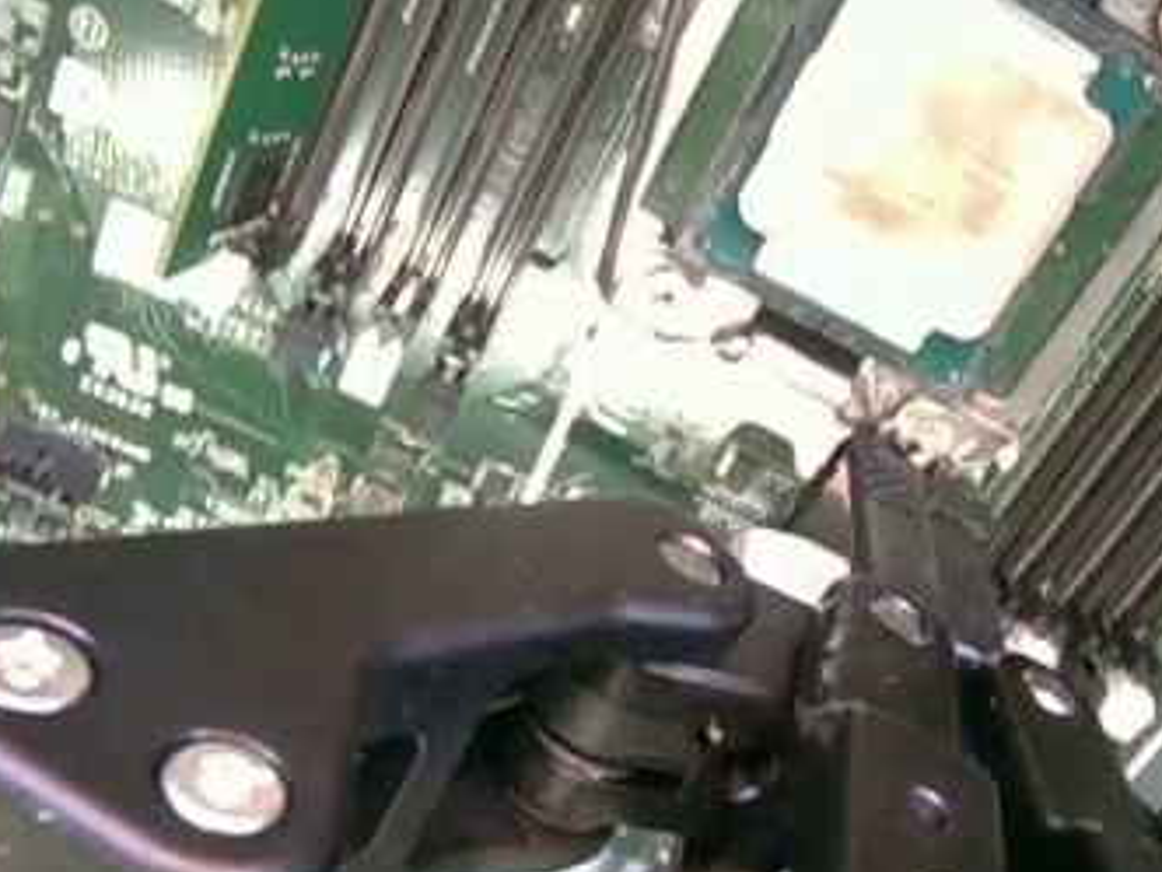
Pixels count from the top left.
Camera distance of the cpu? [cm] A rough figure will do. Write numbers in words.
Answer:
twenty centimetres
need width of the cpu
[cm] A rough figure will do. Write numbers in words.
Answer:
four centimetres
